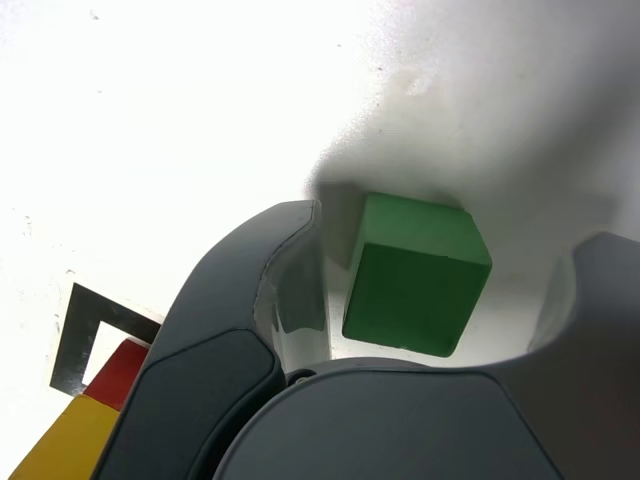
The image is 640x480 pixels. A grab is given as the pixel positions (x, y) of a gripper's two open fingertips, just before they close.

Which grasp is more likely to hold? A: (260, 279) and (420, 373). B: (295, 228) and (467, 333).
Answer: B

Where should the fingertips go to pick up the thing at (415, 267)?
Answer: [[325, 303], [513, 189]]

